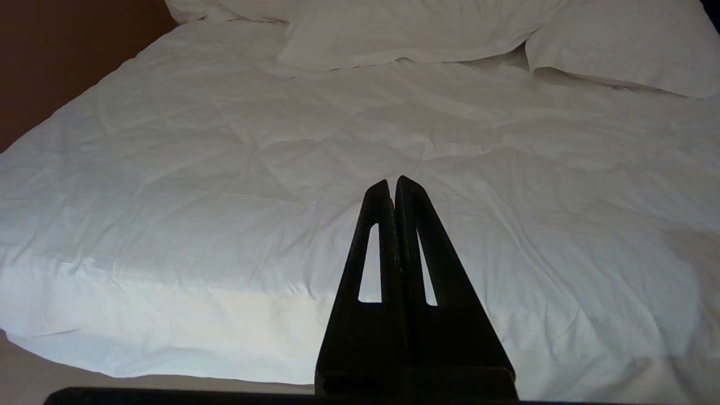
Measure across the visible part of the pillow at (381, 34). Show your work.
Actual size ≈ 60.0 cm
Edges: (287, 34), (530, 34)
Size in pixels = 530 - 287 = 243 px
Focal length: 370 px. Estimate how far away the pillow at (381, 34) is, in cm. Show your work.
Distance from the camera = focal length * actual size / size in pixels = 370 * 60.0 / 243 = 91.4 cm
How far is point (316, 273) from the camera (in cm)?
49.4
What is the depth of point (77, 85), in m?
1.63
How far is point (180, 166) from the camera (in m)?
0.65
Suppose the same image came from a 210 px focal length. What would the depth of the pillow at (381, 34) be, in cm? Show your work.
Distance from the camera = focal length * actual size / size in pixels = 210 * 60.0 / 243 = 51.9 cm
